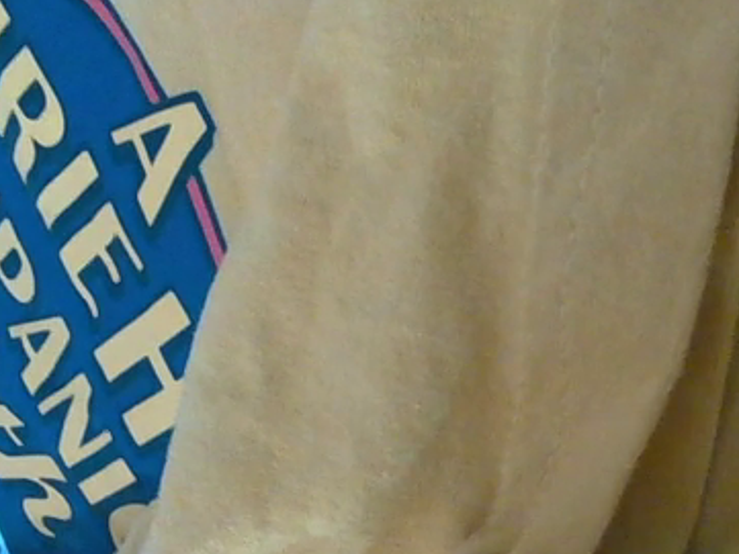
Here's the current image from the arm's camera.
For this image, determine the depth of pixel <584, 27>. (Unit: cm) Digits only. 8.2
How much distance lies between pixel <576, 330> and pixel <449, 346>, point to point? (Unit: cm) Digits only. 1.6
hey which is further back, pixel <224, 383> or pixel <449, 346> pixel <224, 383>
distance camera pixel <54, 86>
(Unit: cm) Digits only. 14.4
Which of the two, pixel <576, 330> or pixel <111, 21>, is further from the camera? pixel <111, 21>
